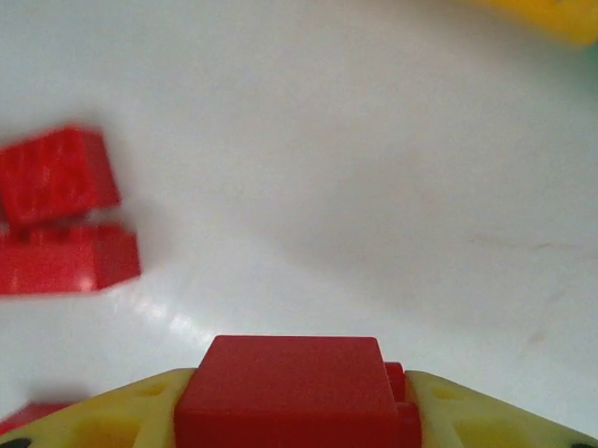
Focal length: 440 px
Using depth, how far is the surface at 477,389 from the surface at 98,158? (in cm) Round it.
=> 17 cm.
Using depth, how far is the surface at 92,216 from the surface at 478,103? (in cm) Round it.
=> 16 cm.
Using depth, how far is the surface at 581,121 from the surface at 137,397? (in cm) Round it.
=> 17 cm.
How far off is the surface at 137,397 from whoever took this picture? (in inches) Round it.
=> 3 in.
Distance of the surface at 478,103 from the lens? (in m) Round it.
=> 0.16 m.
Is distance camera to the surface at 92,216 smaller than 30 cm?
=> Yes.
